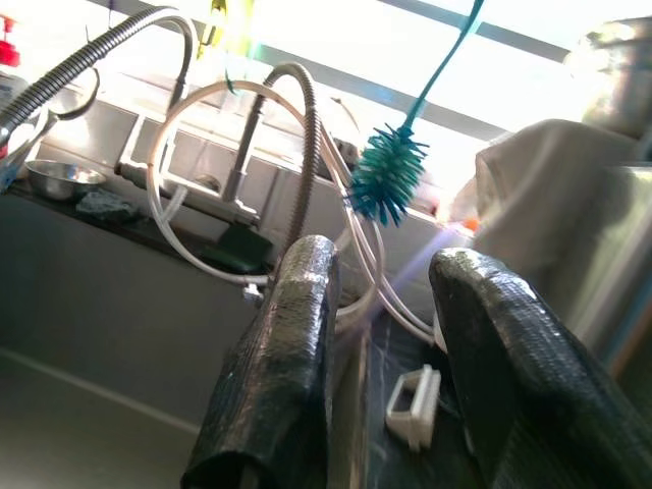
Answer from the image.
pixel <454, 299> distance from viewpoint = 8 cm.
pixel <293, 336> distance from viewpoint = 6 cm.
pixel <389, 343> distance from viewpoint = 43 cm.
